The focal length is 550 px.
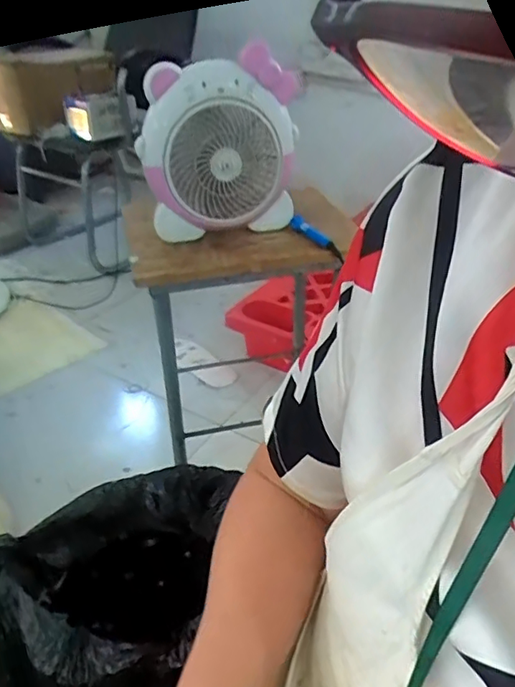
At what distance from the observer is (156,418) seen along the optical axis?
4.816 ft

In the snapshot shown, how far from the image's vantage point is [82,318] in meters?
1.724

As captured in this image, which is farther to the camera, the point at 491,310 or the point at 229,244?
the point at 229,244

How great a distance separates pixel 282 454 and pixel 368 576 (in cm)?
13.6

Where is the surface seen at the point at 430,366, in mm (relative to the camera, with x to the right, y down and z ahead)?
(78, 10, 250)

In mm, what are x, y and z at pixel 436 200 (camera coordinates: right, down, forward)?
(83, -67, 257)

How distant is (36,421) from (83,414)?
0.120 meters

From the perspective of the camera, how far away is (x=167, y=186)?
2.845 ft

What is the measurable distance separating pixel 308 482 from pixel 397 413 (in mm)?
140

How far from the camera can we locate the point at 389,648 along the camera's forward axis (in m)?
0.255

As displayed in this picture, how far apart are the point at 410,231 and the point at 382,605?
0.573ft

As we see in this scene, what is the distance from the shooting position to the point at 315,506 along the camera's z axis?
1.319 feet

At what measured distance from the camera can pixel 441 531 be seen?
0.749ft

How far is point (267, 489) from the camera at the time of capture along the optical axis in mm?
415

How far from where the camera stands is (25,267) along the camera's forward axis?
2.032 m

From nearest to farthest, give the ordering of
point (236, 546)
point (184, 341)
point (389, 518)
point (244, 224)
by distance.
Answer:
point (389, 518) → point (236, 546) → point (244, 224) → point (184, 341)

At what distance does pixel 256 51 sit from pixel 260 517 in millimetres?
750

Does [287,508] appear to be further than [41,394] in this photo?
No

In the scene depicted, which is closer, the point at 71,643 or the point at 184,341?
the point at 71,643

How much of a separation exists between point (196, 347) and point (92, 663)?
1041mm

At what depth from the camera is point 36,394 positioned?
1344 mm

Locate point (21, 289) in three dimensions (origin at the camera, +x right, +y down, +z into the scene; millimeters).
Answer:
(-821, -189, 1920)

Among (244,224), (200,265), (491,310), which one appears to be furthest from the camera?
(244,224)
